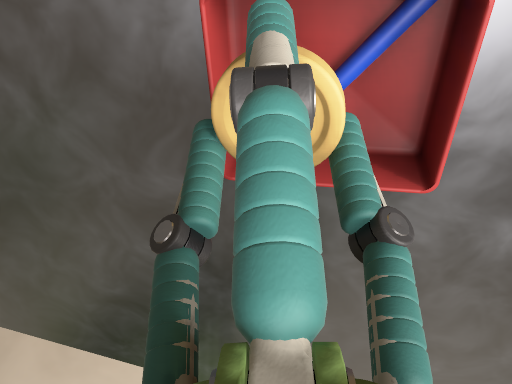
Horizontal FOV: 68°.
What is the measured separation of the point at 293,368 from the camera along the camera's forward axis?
0.151ft

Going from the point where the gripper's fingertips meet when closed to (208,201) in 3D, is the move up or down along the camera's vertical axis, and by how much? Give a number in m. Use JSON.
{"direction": "down", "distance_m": 0.029}

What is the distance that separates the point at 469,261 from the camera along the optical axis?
0.30m

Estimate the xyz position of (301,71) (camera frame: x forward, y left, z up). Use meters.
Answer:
(0.072, -0.009, 0.023)

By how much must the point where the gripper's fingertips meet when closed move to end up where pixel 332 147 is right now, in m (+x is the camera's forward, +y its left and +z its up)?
(0.001, -0.020, -0.010)

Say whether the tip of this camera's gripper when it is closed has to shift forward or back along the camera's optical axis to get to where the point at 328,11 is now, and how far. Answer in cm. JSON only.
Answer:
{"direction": "forward", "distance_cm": 7.8}

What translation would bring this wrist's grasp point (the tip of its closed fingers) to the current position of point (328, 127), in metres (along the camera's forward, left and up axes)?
(-0.003, -0.018, -0.004)

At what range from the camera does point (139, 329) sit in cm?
45.2

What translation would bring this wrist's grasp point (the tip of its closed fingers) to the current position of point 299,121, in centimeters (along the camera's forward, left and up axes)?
(-6.4, -0.1, -1.3)

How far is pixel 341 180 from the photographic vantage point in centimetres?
12.4

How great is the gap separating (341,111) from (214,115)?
43 millimetres

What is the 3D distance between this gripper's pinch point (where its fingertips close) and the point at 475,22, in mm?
114

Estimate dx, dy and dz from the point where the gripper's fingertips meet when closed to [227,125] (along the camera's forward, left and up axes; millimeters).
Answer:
(3, 17, -2)

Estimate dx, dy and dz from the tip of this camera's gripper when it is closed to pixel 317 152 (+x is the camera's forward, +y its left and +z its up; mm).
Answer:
(3, -15, -12)

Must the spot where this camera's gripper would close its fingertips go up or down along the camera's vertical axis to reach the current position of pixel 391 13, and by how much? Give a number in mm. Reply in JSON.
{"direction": "up", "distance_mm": 69}

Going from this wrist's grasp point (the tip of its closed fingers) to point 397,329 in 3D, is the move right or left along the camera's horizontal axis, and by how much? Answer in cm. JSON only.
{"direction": "right", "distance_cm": 2.9}

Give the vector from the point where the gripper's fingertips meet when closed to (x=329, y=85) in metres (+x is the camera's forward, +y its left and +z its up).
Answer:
(-0.012, -0.017, 0.008)

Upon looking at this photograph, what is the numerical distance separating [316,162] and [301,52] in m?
0.04

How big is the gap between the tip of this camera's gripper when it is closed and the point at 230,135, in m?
0.02
